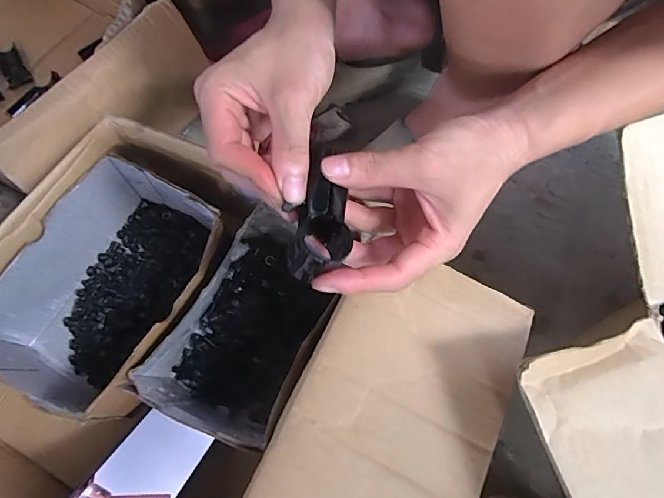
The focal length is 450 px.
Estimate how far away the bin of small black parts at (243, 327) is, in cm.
41.6
